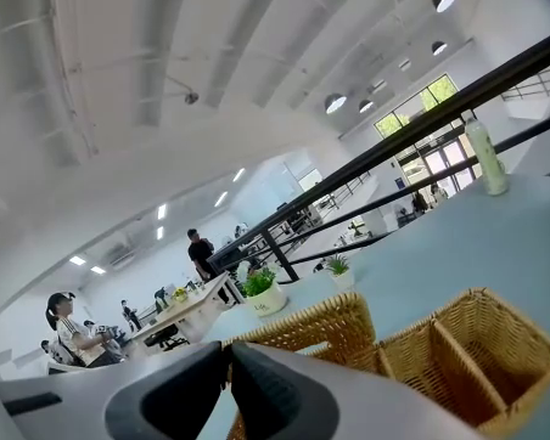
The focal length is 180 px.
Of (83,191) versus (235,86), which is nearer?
(83,191)

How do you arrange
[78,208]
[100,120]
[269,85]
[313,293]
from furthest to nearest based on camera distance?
[269,85] → [100,120] → [78,208] → [313,293]

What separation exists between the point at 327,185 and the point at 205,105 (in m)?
3.623

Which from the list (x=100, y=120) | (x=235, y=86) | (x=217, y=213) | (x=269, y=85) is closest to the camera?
(x=100, y=120)

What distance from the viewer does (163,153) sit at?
8.759ft

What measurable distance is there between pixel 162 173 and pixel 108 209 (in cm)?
101.4

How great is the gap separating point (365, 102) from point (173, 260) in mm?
7940

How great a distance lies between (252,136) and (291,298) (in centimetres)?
411.4

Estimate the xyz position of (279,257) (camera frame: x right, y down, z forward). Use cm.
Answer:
(4.1, 30.5, 152.1)

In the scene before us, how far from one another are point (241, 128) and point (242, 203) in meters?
2.624

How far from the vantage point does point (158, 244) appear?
518.9 centimetres

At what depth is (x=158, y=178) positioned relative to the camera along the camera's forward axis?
2.497 m

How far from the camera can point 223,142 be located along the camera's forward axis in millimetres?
3500

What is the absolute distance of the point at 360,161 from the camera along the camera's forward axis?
2.724 ft

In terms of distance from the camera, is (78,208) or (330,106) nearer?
(78,208)

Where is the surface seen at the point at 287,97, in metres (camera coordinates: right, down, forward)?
(0.468, -3.313, 4.758)

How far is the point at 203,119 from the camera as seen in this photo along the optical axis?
3409 millimetres

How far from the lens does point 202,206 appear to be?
5.622 metres

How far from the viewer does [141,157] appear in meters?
2.415

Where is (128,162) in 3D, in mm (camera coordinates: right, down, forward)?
(-2189, -1003, 2260)

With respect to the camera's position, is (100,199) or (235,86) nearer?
(100,199)

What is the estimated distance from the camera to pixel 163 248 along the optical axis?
525.0 cm

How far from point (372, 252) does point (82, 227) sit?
297.6 cm
